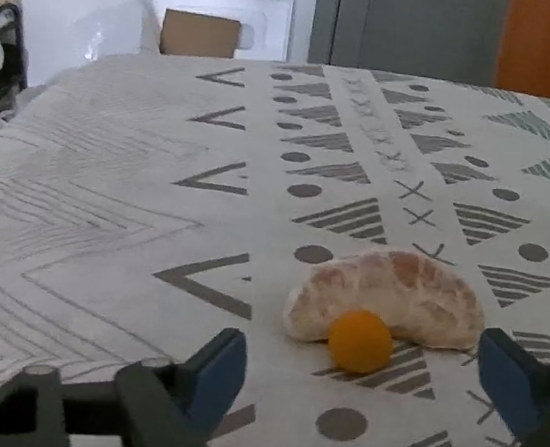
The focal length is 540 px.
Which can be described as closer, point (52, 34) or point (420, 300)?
point (420, 300)

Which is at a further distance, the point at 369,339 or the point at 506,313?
the point at 506,313

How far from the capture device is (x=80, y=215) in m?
0.269

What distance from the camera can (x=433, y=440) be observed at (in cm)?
18.0

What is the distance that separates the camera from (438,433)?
182 mm

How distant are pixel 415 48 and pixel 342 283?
1590mm

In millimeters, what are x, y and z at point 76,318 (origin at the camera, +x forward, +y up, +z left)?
(212, -40, 85)

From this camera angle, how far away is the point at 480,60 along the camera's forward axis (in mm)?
1641

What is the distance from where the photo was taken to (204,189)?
29.7cm

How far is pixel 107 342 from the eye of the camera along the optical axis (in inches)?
8.04

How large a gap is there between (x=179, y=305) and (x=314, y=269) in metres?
0.060

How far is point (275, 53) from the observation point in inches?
64.51

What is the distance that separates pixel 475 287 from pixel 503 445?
0.304 feet

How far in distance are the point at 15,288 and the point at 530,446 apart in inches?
8.68

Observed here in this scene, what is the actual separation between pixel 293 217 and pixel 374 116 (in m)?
0.160

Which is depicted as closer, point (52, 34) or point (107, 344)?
point (107, 344)

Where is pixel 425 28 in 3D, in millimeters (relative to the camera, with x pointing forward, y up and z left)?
(1597, 635, -475)

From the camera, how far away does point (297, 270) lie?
0.250 metres

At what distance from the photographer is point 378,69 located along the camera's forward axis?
1679 mm

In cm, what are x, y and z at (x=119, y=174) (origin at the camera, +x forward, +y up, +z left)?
(30.7, 2.8, 9.3)

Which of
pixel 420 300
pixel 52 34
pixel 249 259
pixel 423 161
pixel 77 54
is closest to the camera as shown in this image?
pixel 420 300

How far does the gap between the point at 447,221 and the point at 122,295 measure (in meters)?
0.180

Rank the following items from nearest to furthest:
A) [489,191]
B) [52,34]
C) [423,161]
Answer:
[489,191] < [423,161] < [52,34]
